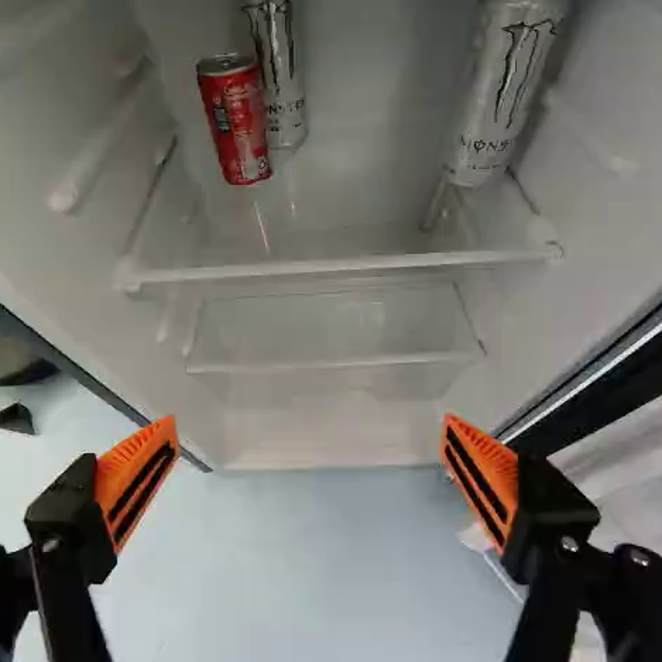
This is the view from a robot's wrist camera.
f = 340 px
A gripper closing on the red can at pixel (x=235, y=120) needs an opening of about 2.1 inches.
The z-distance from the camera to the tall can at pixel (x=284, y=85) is 13.8 inches.
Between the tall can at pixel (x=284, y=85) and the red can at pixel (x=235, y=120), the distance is 3.4 inches.
